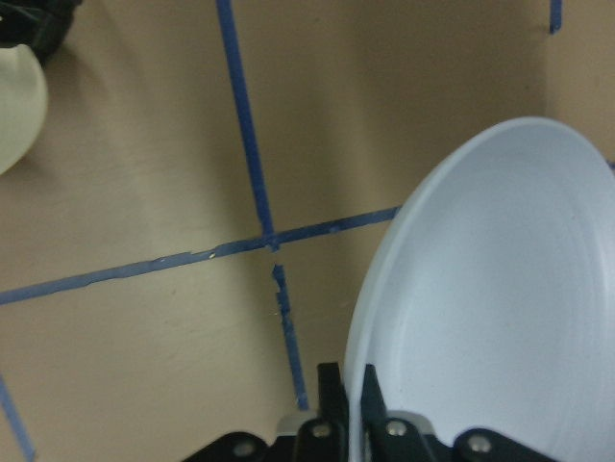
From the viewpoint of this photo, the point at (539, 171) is 0.190 meters away.
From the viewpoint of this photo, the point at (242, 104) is 0.325 meters away.
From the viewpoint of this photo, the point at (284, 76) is 0.323 meters away.
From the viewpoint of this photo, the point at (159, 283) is 0.359 meters away.
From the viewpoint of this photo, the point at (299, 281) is 0.376 meters away.
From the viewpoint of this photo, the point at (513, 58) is 0.342 meters away.
